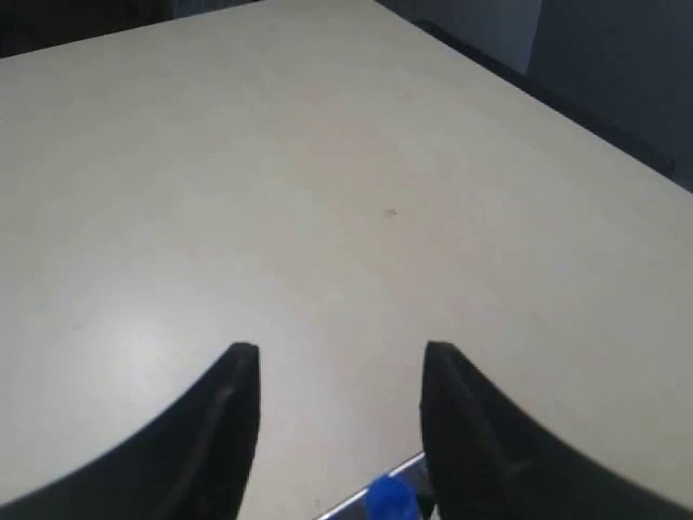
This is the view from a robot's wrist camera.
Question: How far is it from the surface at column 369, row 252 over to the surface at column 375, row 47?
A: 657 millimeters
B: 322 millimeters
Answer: B: 322 millimeters

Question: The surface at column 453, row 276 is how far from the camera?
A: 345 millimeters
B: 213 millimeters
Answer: A: 345 millimeters

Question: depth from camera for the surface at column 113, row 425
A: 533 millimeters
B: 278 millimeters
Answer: B: 278 millimeters

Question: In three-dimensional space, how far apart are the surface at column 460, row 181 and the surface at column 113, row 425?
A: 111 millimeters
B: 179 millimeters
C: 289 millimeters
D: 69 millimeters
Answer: C: 289 millimeters

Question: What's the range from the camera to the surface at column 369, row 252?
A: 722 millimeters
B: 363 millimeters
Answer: B: 363 millimeters

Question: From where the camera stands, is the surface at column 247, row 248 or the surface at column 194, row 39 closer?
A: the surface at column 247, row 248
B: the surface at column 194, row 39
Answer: A: the surface at column 247, row 248

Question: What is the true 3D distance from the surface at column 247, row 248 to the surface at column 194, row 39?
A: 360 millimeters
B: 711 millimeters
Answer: A: 360 millimeters

